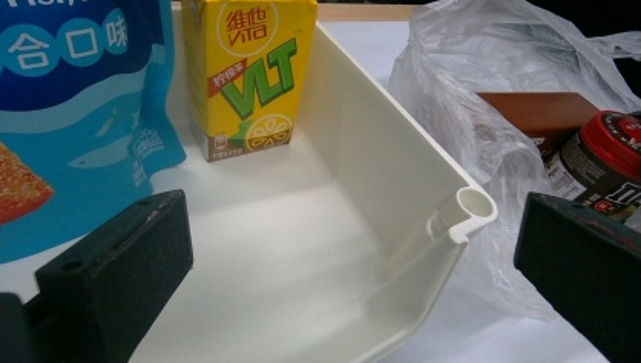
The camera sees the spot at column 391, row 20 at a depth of 47.3 cm.
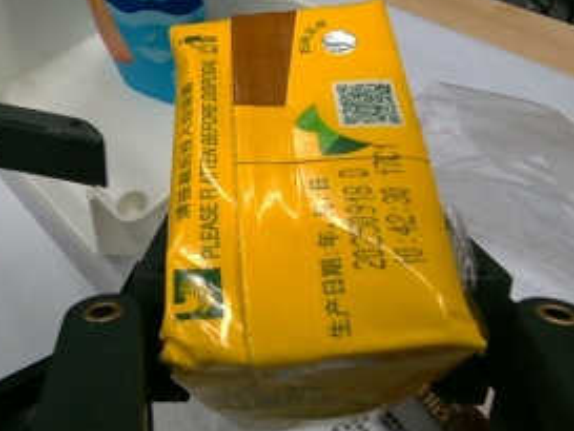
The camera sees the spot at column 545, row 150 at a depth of 20.3 cm.
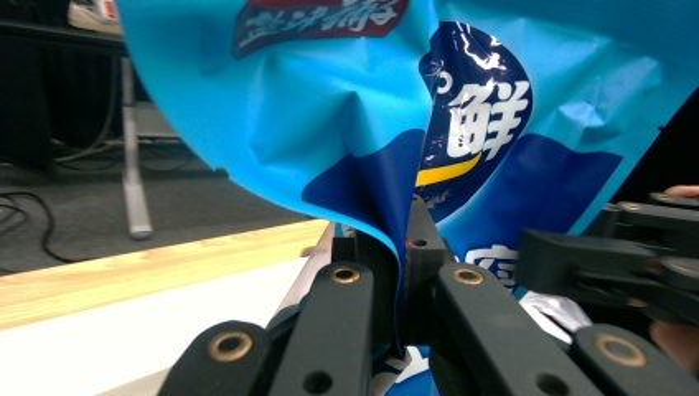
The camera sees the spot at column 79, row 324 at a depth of 34.7 cm.
